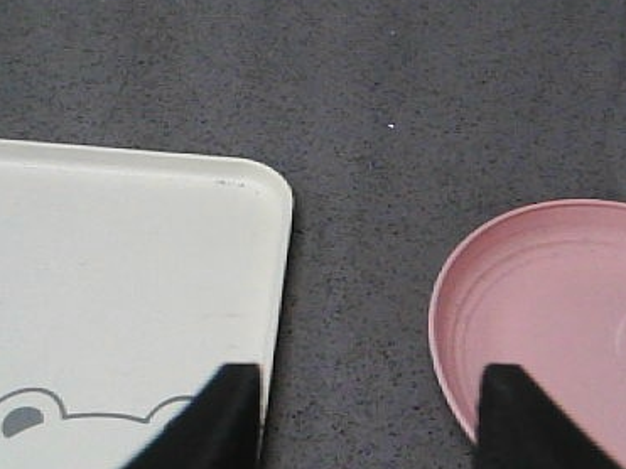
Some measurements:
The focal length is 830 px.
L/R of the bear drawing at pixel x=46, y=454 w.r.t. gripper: left
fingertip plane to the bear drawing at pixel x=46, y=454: 20cm
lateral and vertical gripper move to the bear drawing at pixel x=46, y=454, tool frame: left 14cm; down 15cm
